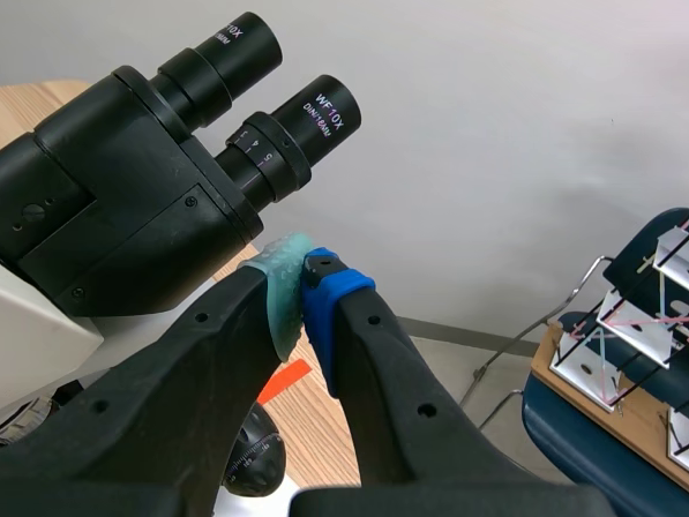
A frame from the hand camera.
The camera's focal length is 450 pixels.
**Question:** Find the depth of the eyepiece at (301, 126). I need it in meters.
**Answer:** Approx. 0.180 meters.

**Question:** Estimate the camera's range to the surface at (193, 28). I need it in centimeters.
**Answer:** Approx. 95.9 centimeters.

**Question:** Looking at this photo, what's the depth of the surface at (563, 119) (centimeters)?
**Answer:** Approx. 104.2 centimeters.

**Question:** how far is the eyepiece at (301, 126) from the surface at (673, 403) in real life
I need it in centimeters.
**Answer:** Approx. 123.3 centimeters.

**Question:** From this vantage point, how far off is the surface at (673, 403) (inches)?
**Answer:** Approx. 41.1 inches.

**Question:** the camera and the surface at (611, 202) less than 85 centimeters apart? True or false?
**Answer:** False.

